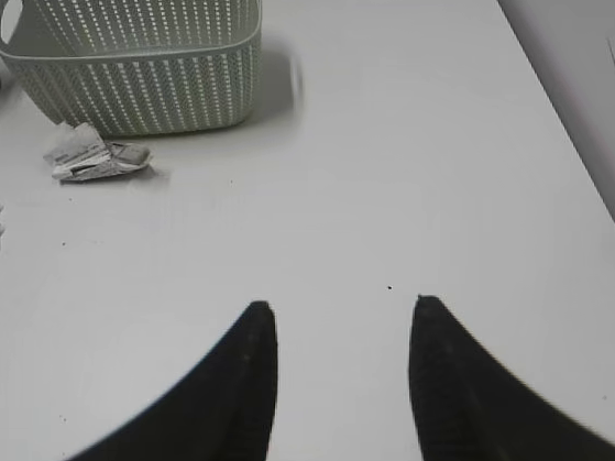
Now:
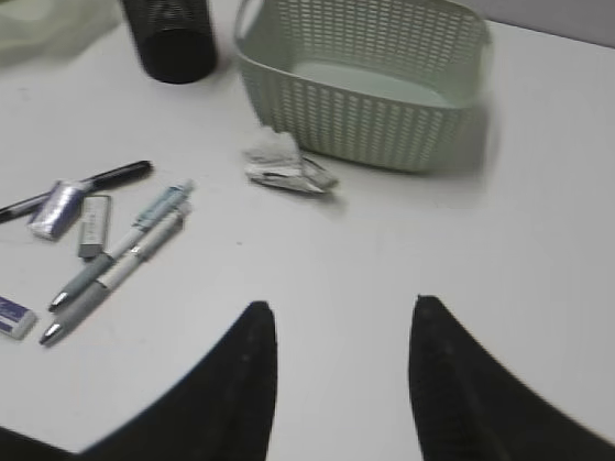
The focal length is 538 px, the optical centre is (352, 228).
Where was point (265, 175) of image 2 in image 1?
[74, 171]
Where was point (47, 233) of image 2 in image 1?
out of view
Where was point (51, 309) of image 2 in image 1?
out of view
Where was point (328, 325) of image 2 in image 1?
[180, 284]
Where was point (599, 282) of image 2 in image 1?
[418, 169]
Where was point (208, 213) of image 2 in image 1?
[24, 225]
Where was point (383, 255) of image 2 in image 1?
[219, 207]
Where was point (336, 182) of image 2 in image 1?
[149, 152]
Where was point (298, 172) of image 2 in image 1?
[107, 157]
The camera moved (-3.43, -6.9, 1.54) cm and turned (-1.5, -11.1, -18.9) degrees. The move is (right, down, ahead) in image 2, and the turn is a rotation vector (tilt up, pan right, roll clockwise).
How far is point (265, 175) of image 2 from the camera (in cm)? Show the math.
Same point in image 1: (74, 171)
Lens distortion: small
Corrected for the turn = (74, 171) rotated by (1.5, 11.1, 18.9) degrees = (225, 96)
Parallax in y = 96 - 175 = -79 px
Pixels from centre = 96 - 228 = -132 px
Depth = (focal length * move down - pixels from centre * move ahead) / parallax = (538 * (-6.9) - (-132) * 1.54) / (-79) = (-3712.2 - (-203.28)) / (-79) = -3508.92 / (-79) = 44.4 cm
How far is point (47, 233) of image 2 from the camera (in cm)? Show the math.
Same point in image 1: out of view, so can't triangulate
Estimated depth: about 40.3 cm
